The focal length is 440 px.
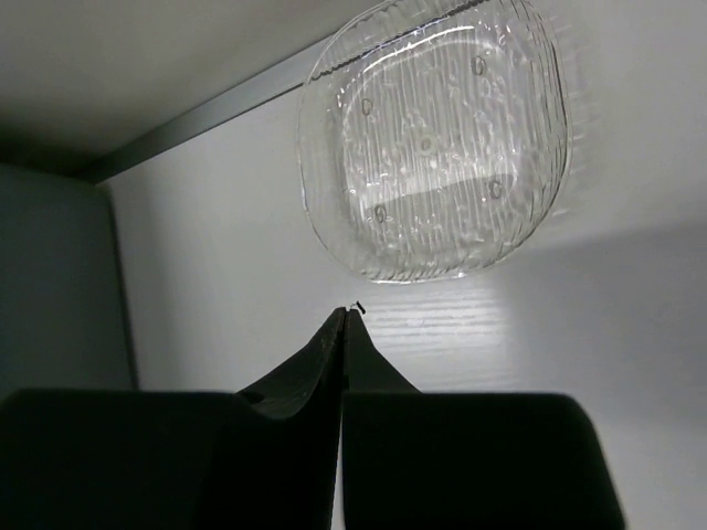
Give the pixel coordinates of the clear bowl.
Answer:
(436,137)

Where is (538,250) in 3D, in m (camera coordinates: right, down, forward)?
(0.081, -0.005, 0.200)

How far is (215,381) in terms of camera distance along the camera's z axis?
320 millimetres

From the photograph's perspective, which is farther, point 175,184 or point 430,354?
point 175,184

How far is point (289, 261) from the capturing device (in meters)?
0.278

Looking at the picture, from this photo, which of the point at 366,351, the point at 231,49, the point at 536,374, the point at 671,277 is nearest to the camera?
the point at 366,351

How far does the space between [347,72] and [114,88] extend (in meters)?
0.168

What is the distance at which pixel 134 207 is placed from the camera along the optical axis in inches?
14.42

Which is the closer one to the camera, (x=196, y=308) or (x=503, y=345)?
(x=503, y=345)

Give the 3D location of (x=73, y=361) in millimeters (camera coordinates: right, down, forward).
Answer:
(-221, 76, 327)

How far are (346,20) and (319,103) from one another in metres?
0.048

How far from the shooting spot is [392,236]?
239 millimetres

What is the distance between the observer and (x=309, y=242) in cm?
26.9

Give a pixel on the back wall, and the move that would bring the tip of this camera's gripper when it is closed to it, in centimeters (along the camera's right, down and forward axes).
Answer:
(166,55), offset (-11.6, -14.7, 11.6)

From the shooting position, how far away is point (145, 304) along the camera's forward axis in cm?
36.3

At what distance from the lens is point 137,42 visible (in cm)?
24.7

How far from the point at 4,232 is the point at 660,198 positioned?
0.393 meters

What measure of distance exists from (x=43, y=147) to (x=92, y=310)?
0.144 metres

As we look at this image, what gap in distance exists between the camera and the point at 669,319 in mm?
175
